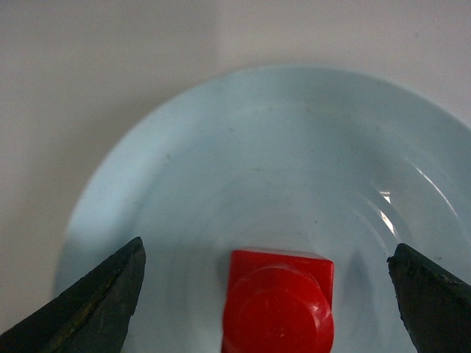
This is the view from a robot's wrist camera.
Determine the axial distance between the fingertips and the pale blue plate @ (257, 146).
Approx. 1.9 inches
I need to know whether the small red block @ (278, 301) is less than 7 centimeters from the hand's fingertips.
Yes
